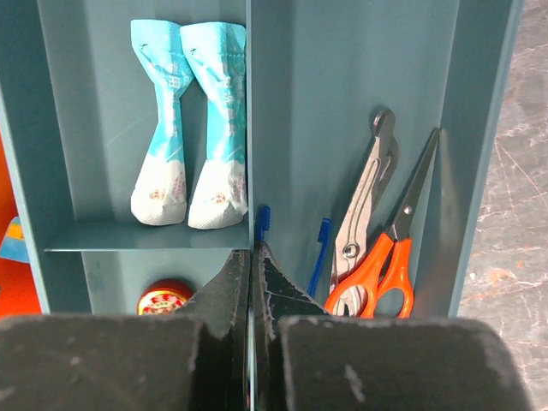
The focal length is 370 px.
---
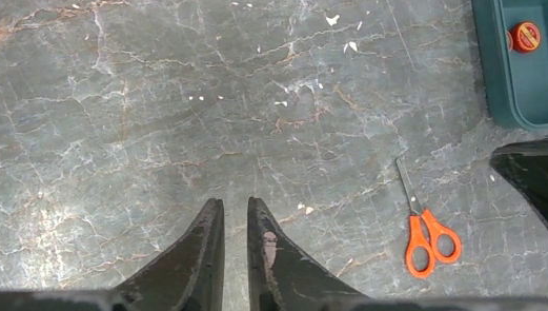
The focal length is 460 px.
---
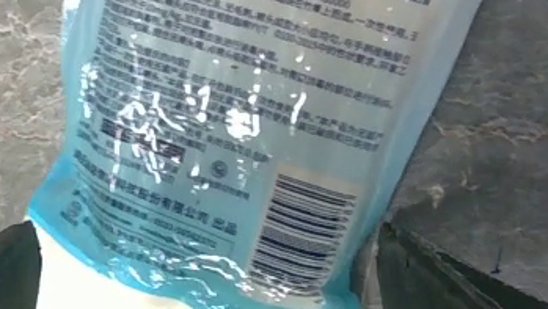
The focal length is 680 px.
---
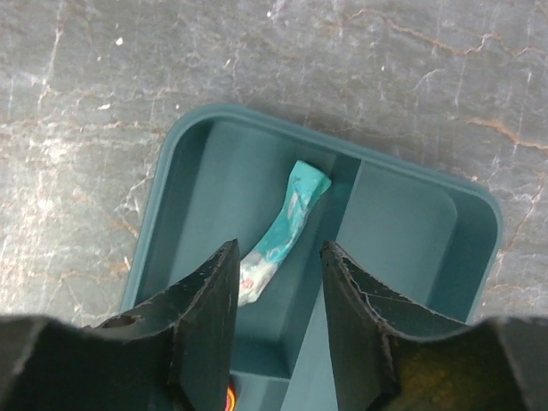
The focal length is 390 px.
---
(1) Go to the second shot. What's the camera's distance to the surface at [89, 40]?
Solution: 29.1 cm
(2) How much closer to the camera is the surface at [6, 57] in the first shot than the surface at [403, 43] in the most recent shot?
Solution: 7.2 cm
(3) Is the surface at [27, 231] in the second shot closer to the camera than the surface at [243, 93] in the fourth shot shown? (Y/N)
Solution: N
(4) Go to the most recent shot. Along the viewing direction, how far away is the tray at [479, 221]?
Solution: 18.3 cm
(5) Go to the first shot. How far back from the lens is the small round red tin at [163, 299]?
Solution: 15.6 cm
